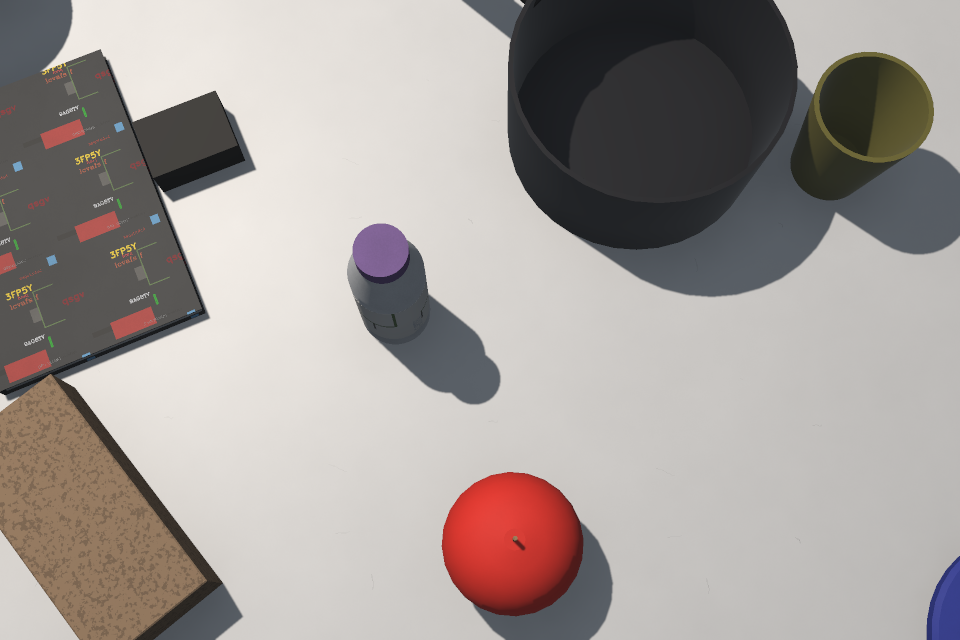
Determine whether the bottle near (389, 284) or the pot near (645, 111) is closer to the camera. The bottle.
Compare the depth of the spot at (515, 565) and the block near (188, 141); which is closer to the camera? The spot at (515, 565).
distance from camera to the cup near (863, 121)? Approx. 74.5 centimeters.
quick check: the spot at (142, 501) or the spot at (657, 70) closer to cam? The spot at (142, 501).
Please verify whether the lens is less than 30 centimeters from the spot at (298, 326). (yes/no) No.
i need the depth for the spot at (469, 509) Approx. 64.9 centimeters.
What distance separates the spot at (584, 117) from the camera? Approx. 77.2 centimeters.
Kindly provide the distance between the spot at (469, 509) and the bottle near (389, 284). Approx. 13.3 centimeters.
